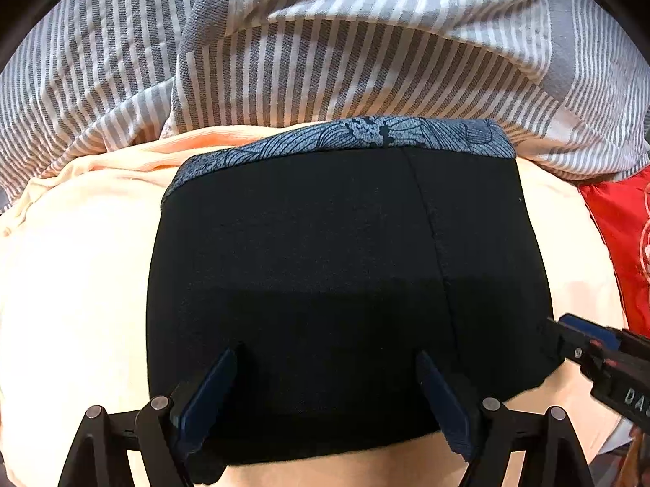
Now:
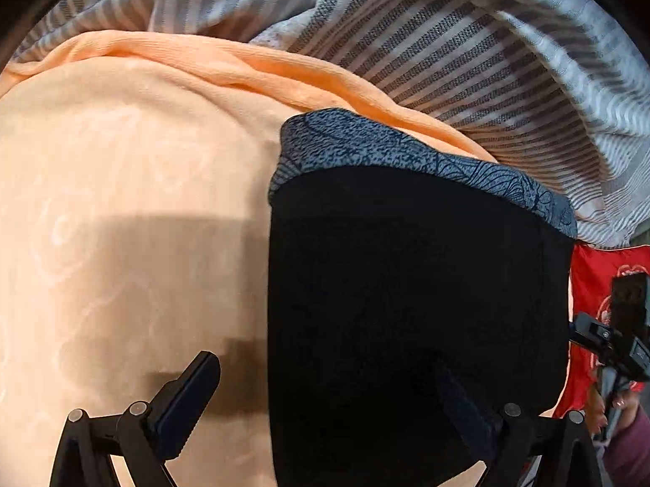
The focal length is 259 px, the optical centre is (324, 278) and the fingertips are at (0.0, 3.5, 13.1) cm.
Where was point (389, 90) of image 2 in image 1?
[268, 121]
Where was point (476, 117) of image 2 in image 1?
[342, 99]
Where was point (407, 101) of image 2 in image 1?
[286, 121]
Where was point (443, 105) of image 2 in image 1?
[311, 108]
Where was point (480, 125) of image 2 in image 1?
[353, 104]
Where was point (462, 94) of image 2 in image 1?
[312, 90]
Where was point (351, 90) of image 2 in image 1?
[229, 137]
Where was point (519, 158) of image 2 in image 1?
[424, 111]
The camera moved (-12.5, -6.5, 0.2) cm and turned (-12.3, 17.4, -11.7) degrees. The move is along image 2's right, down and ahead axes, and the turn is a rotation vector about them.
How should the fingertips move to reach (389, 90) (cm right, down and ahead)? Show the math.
In image 1: (268, 121)
Lens distortion: too large to triangulate
Estimated depth ≈ 15.2 cm
Right of the camera ≈ 4.8 cm
Down from the camera ≈ -14.1 cm
From the fingertips = (right, down, depth) - fingertips = (4.8, -14.1, 15.2) - (0.0, 3.5, 13.1) = (4.8, -17.6, 2.1) cm
Between the fingers? no
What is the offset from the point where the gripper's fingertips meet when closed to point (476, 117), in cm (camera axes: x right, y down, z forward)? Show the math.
In image 1: (342, 99)
Lens distortion: too large to triangulate
Estimated depth ≈ 15.5 cm
Right of the camera ≈ 12.5 cm
Down from the camera ≈ -13.4 cm
From the fingertips = (right, down, depth) - fingertips = (12.5, -13.4, 15.5) - (0.0, 3.5, 13.1) = (12.5, -16.9, 2.4) cm
Between the fingers? no
